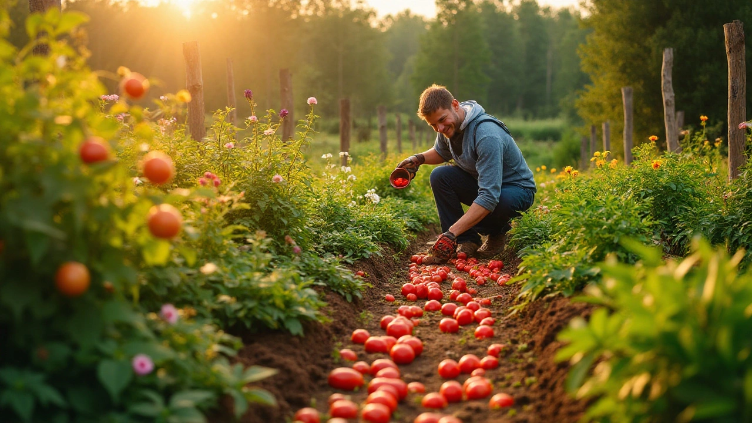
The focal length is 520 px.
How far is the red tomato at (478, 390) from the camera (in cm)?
259.4
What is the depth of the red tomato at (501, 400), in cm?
246.5
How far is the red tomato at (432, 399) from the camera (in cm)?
250.0
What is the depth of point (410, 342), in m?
3.16
